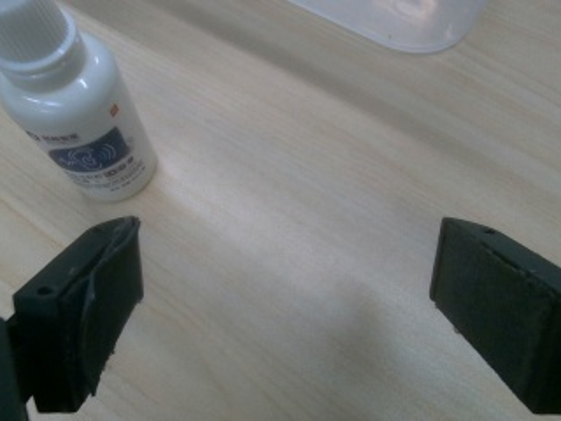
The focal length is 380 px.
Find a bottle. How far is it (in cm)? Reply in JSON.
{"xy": [69, 114], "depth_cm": 9.2}
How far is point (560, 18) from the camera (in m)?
0.17
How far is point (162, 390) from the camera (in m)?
0.11
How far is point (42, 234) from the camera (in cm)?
13.3
